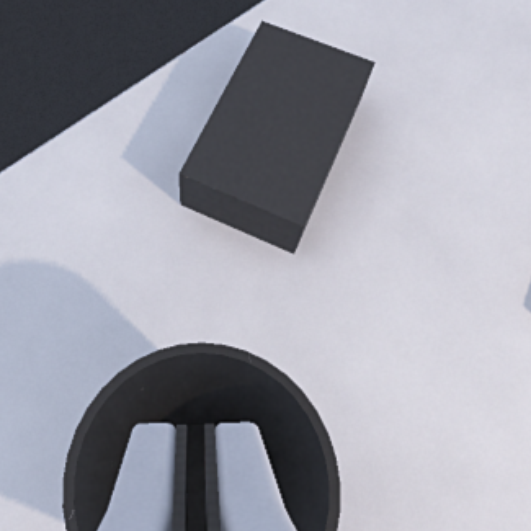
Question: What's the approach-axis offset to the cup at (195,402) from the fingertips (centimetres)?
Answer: 10.4 cm

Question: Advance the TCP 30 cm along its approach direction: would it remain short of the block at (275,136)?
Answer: no

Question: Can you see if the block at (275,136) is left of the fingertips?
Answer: no

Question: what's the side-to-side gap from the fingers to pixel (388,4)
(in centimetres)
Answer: right by 10.0 cm

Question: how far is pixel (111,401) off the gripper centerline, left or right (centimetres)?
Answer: left by 2.4 cm

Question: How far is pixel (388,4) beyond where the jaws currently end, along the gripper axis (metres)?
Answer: 0.248 m

